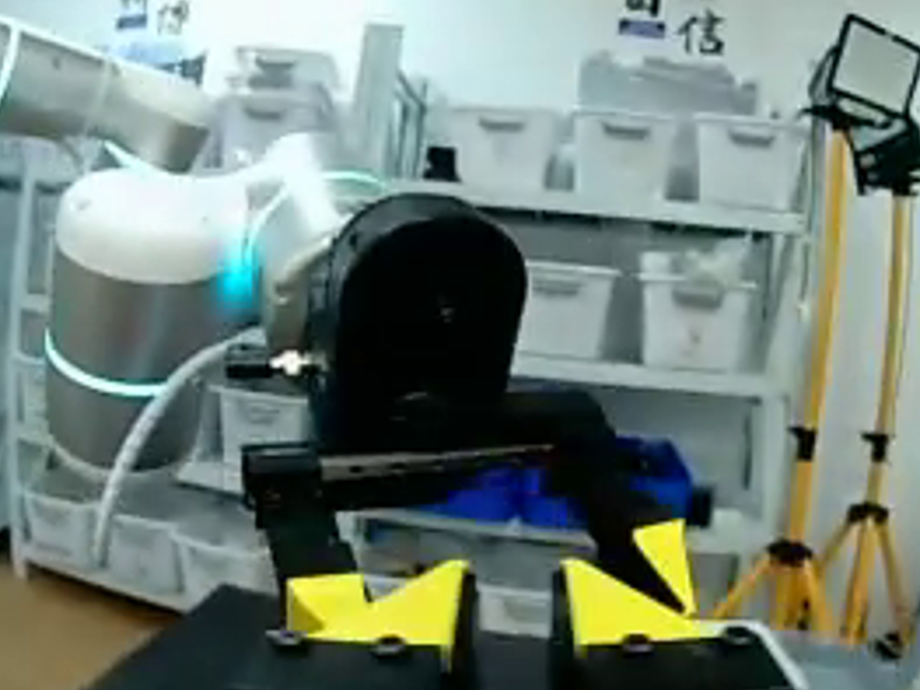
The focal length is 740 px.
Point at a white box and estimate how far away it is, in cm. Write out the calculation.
Pixel: (568, 295)
Endpoints: (563, 357), (572, 263)
Apparent span = sqrt((572 - 563)^2 + (357 - 263)^2) = 94 px
Actual span: about 24.0 cm
Depth = focal length * actual span / apparent span = 740 * 24.0 / 94 = 188.9 cm
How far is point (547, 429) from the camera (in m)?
0.27
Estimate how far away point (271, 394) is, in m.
1.97
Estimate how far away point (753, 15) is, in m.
2.34
